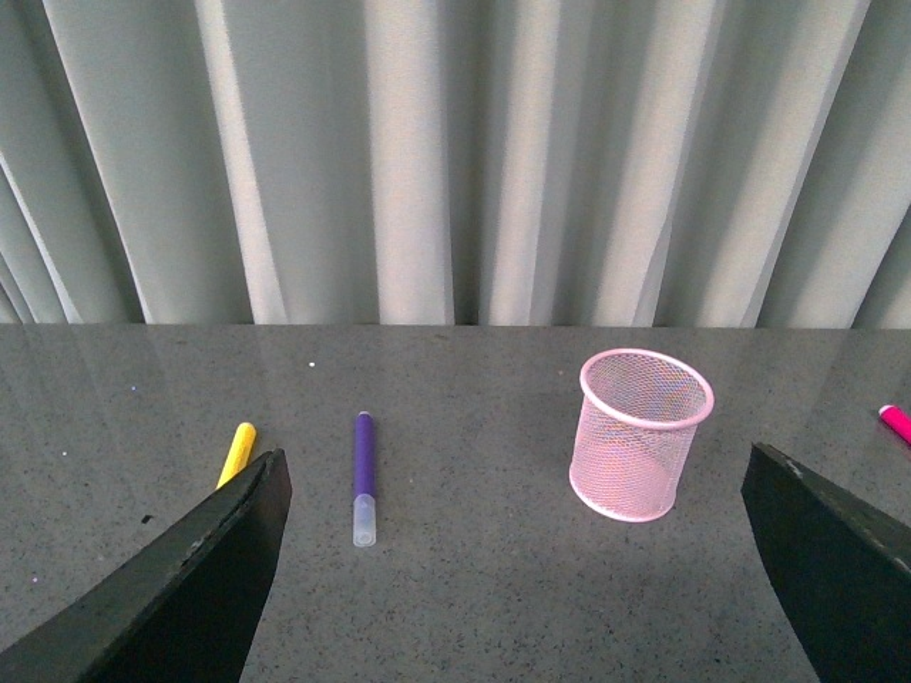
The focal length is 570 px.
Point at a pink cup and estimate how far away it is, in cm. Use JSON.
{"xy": [638, 434], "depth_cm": 36.5}
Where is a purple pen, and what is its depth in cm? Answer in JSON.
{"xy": [362, 474], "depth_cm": 43.6}
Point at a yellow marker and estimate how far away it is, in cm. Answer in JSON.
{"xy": [237, 451], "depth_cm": 45.1}
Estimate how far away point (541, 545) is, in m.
0.391
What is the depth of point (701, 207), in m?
0.640
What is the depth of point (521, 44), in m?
0.503
